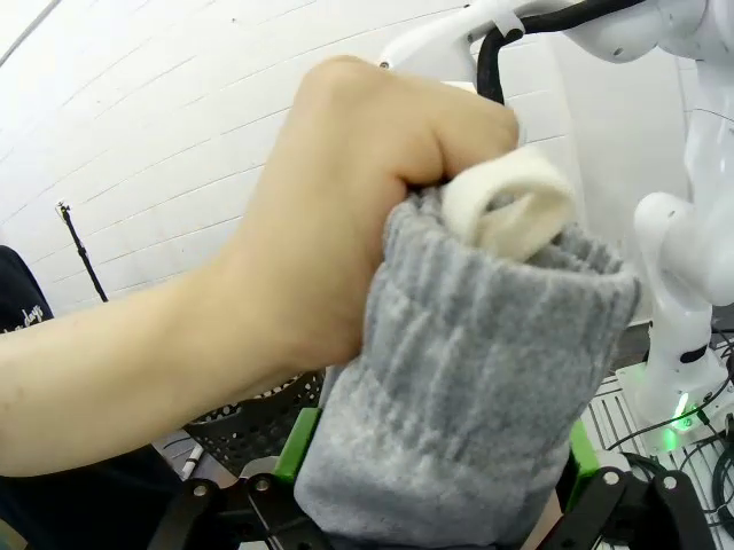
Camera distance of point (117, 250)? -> approx. 2047mm
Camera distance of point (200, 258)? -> approx. 1978mm
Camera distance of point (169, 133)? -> approx. 1708mm
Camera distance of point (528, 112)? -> approx. 1419mm
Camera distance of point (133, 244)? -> approx. 2013mm
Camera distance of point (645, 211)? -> approx. 564mm
